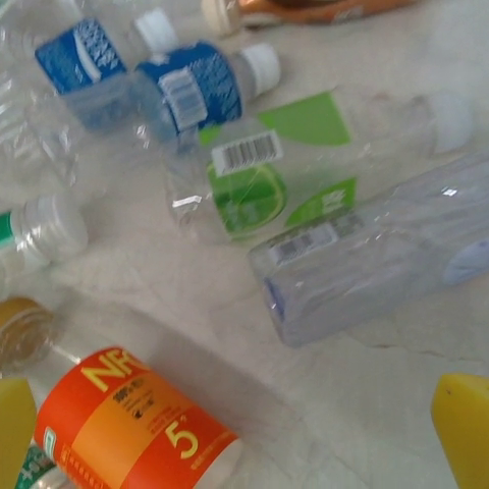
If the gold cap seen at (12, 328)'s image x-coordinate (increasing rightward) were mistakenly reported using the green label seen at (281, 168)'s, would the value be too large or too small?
too large

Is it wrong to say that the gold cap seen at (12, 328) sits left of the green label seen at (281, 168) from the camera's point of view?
no

